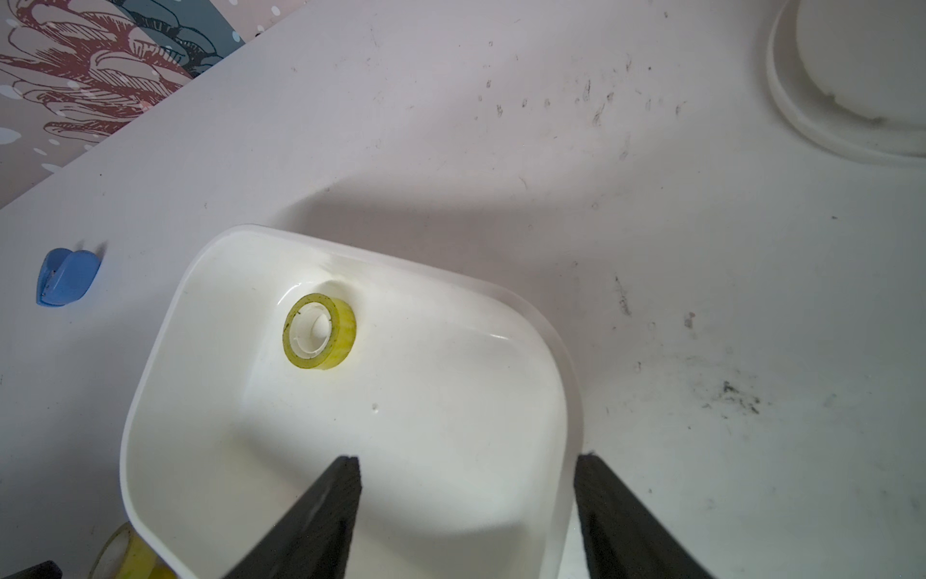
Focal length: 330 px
Determine whether the yellow tape located at (335, 351) is within 13 inches of the end-effector fingertips. Answer: Yes.
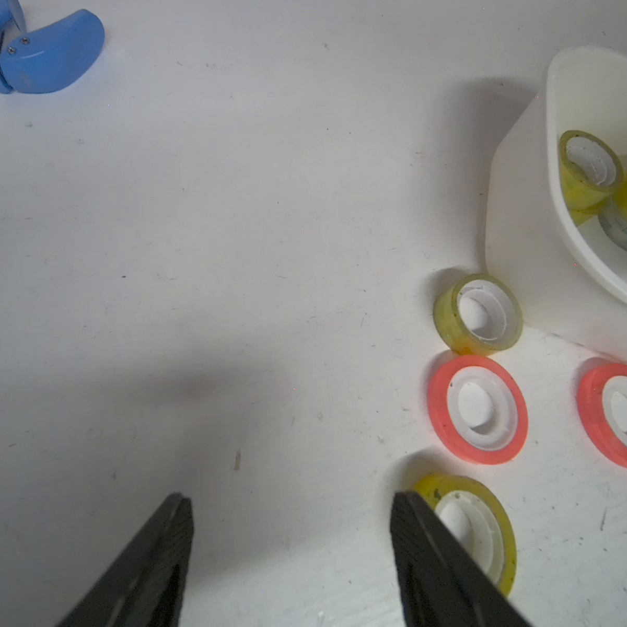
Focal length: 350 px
Determine whether the yellow tape roll located at (469, 510) is within 10 inches of the end-effector fingertips. Answer: Yes.
